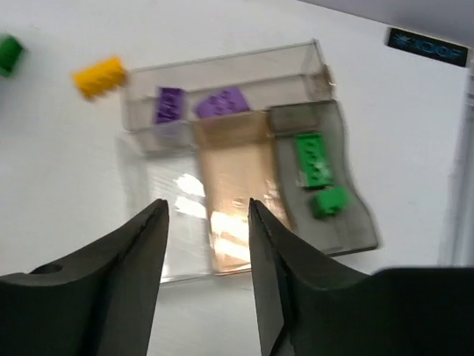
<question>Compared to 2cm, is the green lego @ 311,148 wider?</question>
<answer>Yes</answer>
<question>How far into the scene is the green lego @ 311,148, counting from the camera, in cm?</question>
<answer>40.9cm</answer>
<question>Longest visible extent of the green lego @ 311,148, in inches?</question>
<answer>2.6in</answer>
